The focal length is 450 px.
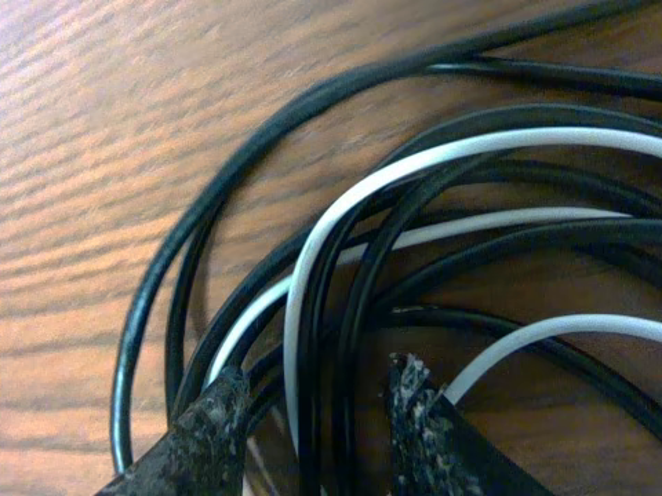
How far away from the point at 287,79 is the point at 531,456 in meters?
0.104

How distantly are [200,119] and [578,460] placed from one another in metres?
0.121

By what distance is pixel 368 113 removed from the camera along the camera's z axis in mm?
110

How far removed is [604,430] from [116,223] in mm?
130

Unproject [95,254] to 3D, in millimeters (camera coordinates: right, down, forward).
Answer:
(-71, 2, 131)

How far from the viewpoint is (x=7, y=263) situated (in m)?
0.142

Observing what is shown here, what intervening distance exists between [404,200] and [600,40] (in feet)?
0.172

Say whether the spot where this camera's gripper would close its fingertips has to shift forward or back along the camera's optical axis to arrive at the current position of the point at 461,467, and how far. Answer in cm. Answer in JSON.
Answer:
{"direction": "back", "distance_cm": 3.4}

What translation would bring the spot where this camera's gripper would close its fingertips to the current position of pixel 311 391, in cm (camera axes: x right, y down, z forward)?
(0.1, -0.2, 0.6)

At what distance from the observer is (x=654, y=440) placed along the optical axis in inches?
3.35

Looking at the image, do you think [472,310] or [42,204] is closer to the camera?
[472,310]

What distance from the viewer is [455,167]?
9.5 cm

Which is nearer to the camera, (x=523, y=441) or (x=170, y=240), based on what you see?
(x=523, y=441)

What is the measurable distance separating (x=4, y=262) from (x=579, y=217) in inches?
6.57

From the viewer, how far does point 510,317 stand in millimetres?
95

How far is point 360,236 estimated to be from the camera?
0.340ft

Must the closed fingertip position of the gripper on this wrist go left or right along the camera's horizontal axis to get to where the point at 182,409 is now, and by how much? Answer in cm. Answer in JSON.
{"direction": "left", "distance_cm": 3.2}

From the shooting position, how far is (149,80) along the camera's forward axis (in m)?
0.133

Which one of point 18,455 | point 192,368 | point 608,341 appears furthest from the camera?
point 18,455

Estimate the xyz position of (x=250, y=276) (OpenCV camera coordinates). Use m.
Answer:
(-0.020, 0.007, 0.111)

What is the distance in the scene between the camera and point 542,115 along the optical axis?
0.093 meters

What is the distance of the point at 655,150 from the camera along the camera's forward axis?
86 millimetres

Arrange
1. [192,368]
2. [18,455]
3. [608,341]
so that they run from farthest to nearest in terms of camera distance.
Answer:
[18,455], [192,368], [608,341]

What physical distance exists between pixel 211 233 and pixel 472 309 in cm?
6.8

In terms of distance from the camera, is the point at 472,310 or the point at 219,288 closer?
the point at 472,310

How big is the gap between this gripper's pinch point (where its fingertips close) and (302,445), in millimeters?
11

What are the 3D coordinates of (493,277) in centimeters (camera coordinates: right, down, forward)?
(3.4, 0.6, 9.7)
